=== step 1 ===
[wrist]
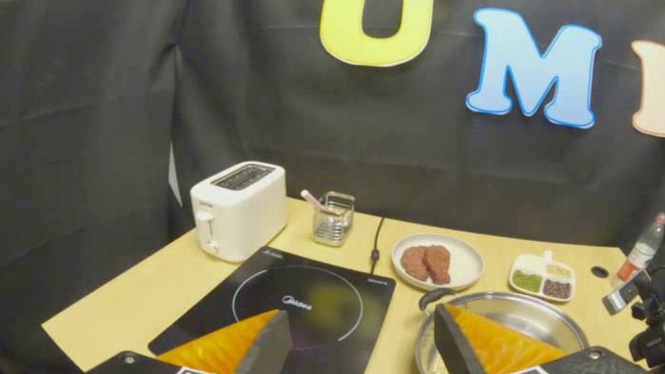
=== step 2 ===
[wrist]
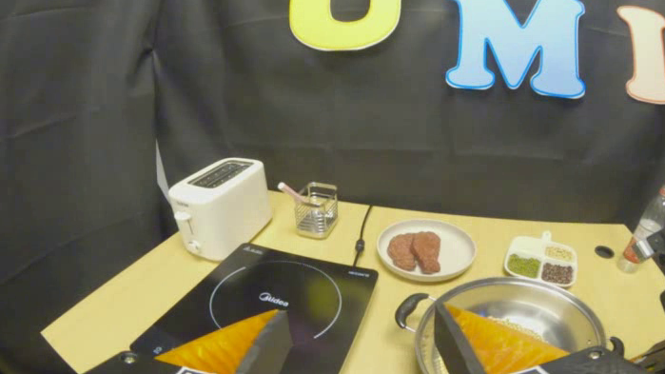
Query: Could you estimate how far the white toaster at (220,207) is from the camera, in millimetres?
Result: 587 millimeters
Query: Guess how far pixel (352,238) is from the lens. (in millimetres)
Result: 713 millimeters
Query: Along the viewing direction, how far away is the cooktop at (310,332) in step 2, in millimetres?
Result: 396 millimeters
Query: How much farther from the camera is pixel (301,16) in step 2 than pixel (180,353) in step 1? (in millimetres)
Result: 614 millimeters
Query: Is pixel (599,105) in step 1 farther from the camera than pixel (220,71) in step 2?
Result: no
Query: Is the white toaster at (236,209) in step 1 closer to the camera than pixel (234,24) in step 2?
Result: yes
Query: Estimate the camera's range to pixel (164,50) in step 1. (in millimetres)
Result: 872 millimeters
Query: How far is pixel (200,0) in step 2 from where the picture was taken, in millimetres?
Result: 782 millimeters
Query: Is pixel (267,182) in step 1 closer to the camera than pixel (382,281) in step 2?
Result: no
